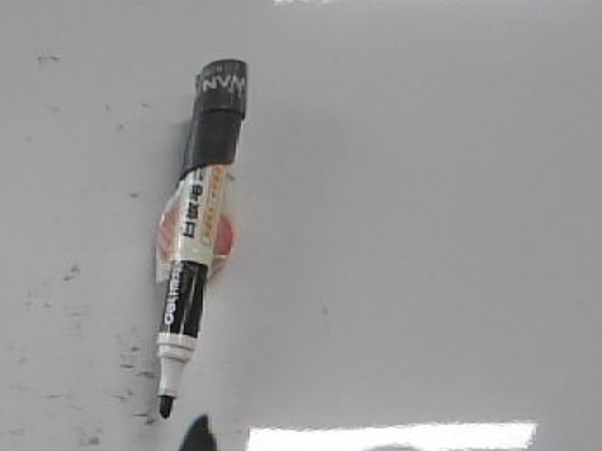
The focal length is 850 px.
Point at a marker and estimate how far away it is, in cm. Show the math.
Position in the image: (222, 80)
Edge pixels: (167, 417), (226, 60)
Apparent size = √((226 − 167)² + (417 − 60)²) = 362 px
Actual size ≈ 14.0 cm
Depth = focal length × actual size ÷ apparent size = 850 × 14.0 ÷ 362 = 32.9 cm
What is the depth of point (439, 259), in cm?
34.4
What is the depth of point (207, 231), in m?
0.322
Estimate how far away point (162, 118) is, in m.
0.358
